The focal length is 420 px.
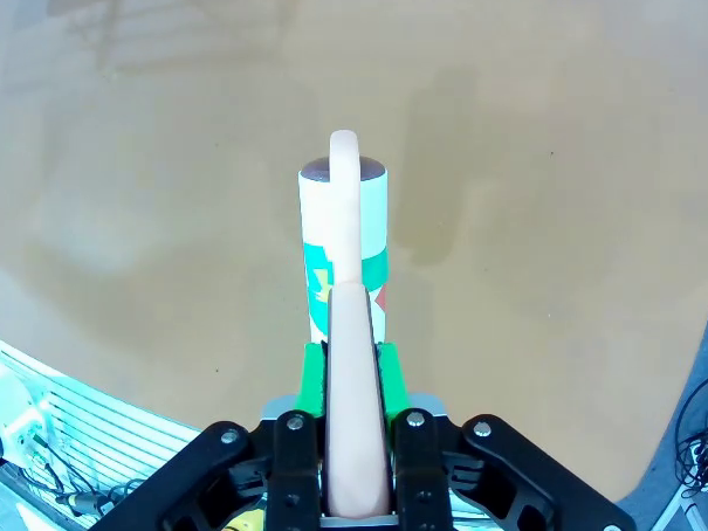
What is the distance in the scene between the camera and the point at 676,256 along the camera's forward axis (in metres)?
0.288

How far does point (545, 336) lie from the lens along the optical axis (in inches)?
12.84

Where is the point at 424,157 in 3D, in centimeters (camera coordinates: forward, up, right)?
(32.2, 8.5, 5.5)

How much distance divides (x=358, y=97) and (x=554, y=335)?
0.831 ft

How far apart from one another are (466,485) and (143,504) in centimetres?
8.1

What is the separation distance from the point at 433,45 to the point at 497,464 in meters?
0.308

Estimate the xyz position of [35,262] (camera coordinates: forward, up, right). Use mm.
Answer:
(446, 6, -419)

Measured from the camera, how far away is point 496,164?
31.0 centimetres

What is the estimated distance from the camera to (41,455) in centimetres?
60.7

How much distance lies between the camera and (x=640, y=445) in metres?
0.323

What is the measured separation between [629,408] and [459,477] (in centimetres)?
32.6

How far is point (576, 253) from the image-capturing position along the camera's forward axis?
0.308 meters

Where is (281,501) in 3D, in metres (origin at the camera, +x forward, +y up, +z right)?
(0.080, -0.050, -0.016)

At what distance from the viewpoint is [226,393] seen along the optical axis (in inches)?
15.99

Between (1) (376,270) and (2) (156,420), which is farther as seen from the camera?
(2) (156,420)

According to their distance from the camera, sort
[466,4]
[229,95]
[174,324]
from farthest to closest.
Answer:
[174,324], [229,95], [466,4]

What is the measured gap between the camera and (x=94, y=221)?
1.334 feet

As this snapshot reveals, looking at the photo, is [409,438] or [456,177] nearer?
[409,438]

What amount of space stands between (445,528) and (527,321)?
28.4 cm

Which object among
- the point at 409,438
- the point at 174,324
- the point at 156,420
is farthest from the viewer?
the point at 156,420

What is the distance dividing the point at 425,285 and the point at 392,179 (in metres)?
0.090

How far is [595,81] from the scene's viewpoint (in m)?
0.278

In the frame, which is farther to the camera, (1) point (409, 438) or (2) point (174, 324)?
(2) point (174, 324)
